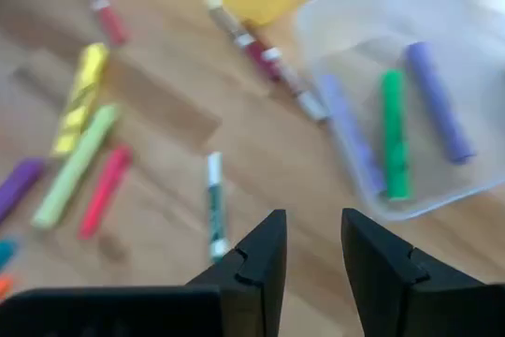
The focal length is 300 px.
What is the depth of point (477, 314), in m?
0.040
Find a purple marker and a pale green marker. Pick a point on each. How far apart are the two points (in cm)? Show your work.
Purple marker: at (457, 149), depth ≈ 25.5 cm
Pale green marker: at (49, 214), depth ≈ 26.2 cm
Difference in the image plane ≈ 35.7 cm
Depth difference = 26.2 − 25.5 = 0.7 cm
Total distance = √(difference in the image plane² + depth difference²) = √(35.7² + 0.7²) = 35.7 cm
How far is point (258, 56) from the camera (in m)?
0.300
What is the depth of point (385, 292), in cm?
6.8
